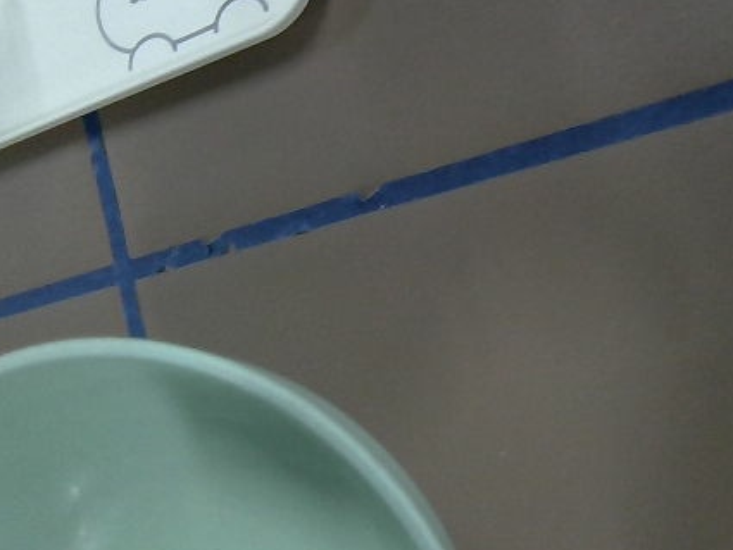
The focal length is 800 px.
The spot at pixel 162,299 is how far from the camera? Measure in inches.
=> About 14.6 inches
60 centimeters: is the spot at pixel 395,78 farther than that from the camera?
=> No
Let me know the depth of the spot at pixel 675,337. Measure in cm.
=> About 26.6 centimeters
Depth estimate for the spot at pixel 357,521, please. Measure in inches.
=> About 7.3 inches
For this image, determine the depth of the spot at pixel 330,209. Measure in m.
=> About 0.326 meters
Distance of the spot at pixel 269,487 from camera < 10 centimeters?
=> No
